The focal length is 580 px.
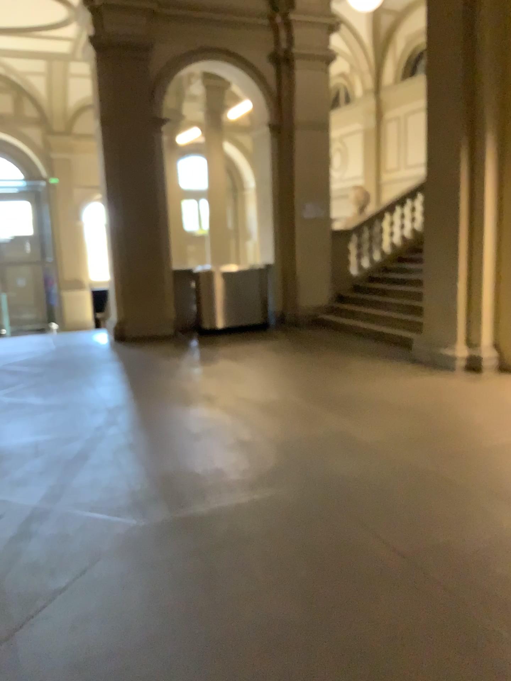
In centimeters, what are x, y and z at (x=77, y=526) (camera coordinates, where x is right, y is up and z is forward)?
(-92, -97, 299)

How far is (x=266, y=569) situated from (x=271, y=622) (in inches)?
14.0

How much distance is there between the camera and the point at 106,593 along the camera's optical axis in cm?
243

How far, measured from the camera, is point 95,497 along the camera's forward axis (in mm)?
3330

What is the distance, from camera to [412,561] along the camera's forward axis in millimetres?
2576

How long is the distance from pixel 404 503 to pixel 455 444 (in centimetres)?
99

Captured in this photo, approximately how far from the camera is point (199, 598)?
237 centimetres

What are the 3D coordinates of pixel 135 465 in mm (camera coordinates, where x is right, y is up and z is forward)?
(-783, -824, 3771)

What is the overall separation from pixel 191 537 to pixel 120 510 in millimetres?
524

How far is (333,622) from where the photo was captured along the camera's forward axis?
219cm

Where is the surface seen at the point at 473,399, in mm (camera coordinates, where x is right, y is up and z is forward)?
(1833, -511, 4910)

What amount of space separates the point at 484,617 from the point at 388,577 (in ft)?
1.32

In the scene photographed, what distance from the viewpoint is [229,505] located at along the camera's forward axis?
3.19 m

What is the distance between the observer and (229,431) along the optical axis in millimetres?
4375

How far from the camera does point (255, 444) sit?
4.10m

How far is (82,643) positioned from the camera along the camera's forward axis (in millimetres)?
2137
